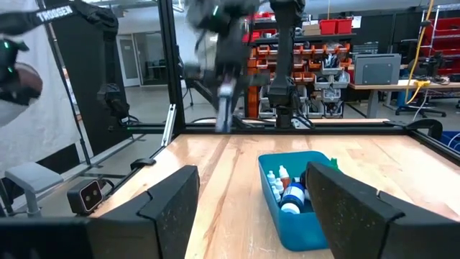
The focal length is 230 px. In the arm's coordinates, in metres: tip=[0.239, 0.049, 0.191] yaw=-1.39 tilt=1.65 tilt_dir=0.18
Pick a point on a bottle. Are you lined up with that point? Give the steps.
Bottle: pixel (292, 198)
Going straight down, the gripper lands: below the picture
Error right in the picture ≈ 0.072 m
Error up in the picture ≈ 0.209 m
Picture right, in the arm's axes = (cos(yaw), sin(yaw)) = (cos(-1.39), sin(-1.39)) = (0.180, -0.984)
Picture up, in the arm's axes = (-sin(yaw), cos(yaw)) = (0.984, 0.180)
Move = error right · picture right + error up · picture up = 0.072 · (0.180, -0.984) + 0.209 · (0.984, 0.180) = (0.219, -0.033) m
New position = tip + move = (0.239, 0.049) + (0.219, -0.033) = (0.458, 0.016) m
Length of the move = √(0.219² + (-0.033)²) = 0.221 m
Lined up (within 0.02 m)? 0.221 ≥ 0.02, so no
